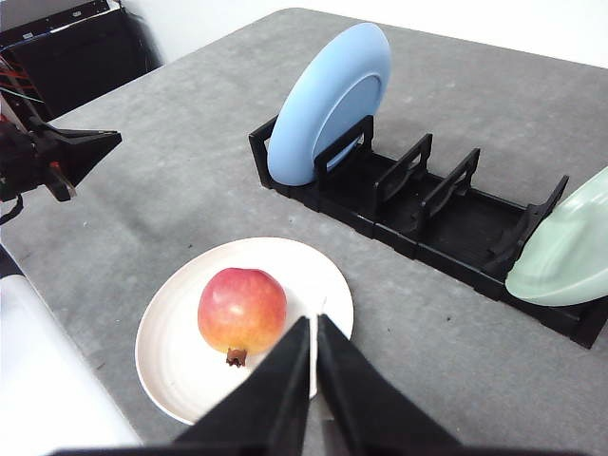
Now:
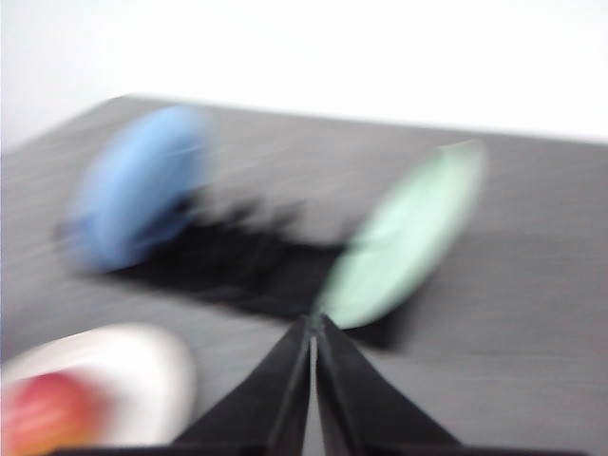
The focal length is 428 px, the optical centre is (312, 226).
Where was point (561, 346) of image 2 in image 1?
out of view
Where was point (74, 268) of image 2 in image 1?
[246, 176]
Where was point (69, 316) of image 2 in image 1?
[239, 221]
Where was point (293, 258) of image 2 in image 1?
[465, 209]
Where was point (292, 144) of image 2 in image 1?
[477, 79]
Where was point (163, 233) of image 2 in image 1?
[336, 158]
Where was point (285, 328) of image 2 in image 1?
[448, 281]
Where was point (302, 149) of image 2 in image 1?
[489, 86]
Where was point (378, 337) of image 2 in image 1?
[561, 319]
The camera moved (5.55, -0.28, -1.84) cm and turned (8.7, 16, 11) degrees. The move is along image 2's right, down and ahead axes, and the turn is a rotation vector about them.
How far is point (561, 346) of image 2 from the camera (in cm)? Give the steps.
Same point in image 1: out of view, so can't triangulate
Depth by eye ≈ 40.0 cm
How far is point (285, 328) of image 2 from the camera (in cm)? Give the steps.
Same point in image 1: (448, 281)
Lens distortion: small
Without the rotation = (448, 281) rotated by (-8.7, -16, -11) degrees = (340, 329)
Shift in x = 340 − 285 = 55 px
Pixels from centre = 340 − 312 = 28 px
Depth = (focal length × move right − pixels from centre × move ahead) ÷ shift = (428 × 5.55 − 28 × (-1.84)) ÷ 55 = (2375.4 − (-51.52)) ÷ 55 = 2426.92 ÷ 55 = 44.1 cm
